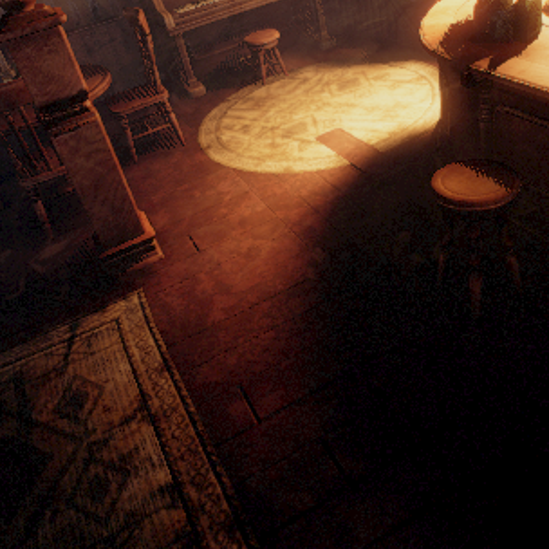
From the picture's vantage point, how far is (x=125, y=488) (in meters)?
2.60

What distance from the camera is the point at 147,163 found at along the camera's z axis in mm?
5190

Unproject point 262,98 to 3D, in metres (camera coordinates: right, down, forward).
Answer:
(-0.12, -1.83, 5.77)

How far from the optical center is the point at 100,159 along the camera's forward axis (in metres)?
3.46

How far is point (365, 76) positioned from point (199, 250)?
2878 millimetres

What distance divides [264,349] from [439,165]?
1.78 meters

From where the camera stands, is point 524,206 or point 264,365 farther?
point 524,206

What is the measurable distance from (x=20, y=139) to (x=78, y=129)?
3.01 feet

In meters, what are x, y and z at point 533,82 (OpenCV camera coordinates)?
(1.23, -0.92, 2.63)

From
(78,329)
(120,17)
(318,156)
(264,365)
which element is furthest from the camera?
(120,17)

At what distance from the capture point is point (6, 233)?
15.5 feet

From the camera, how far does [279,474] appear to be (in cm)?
253

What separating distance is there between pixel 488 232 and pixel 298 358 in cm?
140

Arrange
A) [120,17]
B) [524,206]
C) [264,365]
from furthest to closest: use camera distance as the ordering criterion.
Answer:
[120,17] → [524,206] → [264,365]

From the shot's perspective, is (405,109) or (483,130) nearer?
(483,130)

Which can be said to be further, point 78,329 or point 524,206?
point 78,329

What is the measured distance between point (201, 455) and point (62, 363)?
44.0 inches

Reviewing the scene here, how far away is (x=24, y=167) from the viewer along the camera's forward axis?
413 centimetres

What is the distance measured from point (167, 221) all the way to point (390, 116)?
6.91ft

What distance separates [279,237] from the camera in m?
3.85

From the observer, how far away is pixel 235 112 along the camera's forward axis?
5623 millimetres

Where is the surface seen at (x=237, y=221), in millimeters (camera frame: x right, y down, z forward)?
(-261, -399, 4109)

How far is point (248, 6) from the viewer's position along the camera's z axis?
6.02 m
